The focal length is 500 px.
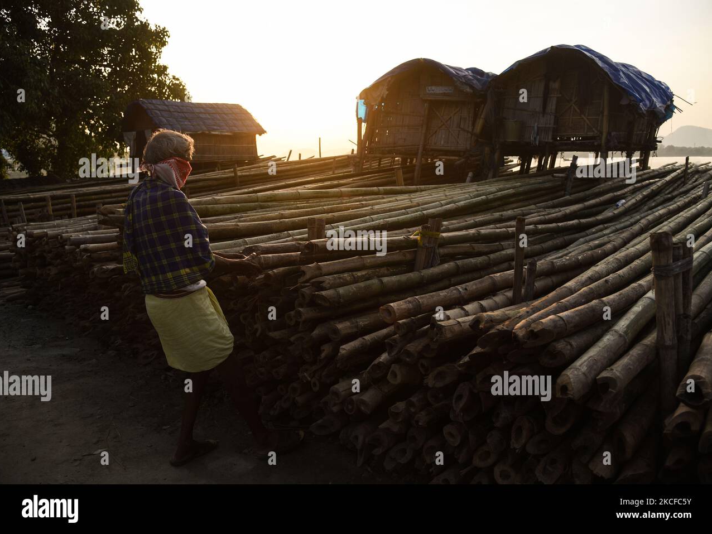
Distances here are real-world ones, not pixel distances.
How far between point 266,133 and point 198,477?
18032 mm

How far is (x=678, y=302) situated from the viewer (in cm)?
328

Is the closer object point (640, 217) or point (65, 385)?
point (65, 385)

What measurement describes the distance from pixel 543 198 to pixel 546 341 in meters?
7.09

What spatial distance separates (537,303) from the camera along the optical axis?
404 centimetres

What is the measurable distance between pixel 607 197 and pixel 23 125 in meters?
19.2

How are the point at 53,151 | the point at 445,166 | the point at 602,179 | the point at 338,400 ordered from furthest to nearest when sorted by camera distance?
the point at 53,151 > the point at 445,166 > the point at 602,179 > the point at 338,400

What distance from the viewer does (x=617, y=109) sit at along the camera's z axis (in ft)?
43.0

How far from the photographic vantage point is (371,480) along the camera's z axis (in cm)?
391

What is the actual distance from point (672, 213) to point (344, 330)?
23.8 ft

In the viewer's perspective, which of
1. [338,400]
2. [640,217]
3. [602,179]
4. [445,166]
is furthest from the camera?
[445,166]

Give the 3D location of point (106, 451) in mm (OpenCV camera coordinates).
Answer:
(-2080, 1539, 4193)

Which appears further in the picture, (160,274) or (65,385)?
(65,385)

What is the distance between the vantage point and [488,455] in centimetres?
338

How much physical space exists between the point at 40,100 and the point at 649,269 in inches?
724

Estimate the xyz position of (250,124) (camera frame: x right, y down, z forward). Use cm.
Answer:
(-425, -575, 2033)

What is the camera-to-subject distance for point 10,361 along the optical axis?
20.5ft

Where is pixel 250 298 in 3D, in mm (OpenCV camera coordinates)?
(-1022, 302, 4860)

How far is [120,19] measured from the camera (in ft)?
64.4

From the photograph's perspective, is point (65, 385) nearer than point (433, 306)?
No

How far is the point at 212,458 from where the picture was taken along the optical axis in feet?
13.5

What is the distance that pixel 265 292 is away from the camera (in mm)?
4657

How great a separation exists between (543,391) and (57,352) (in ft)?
20.3
